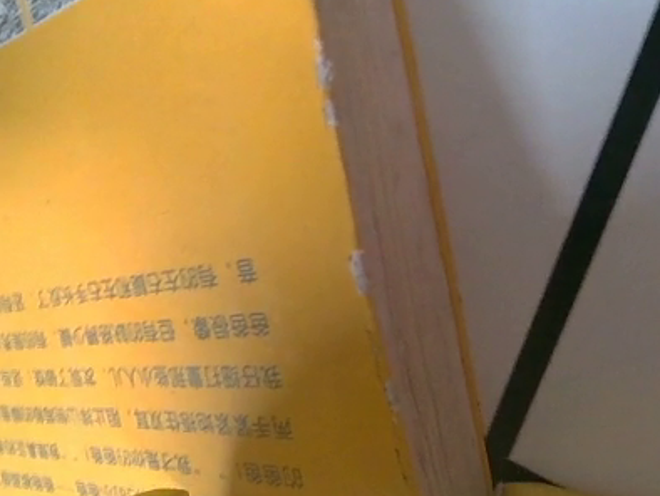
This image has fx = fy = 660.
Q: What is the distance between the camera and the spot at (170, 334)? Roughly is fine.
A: 0.10 metres
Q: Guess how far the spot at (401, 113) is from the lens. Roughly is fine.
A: 0.08 metres
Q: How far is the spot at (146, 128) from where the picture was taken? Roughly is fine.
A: 0.09 metres
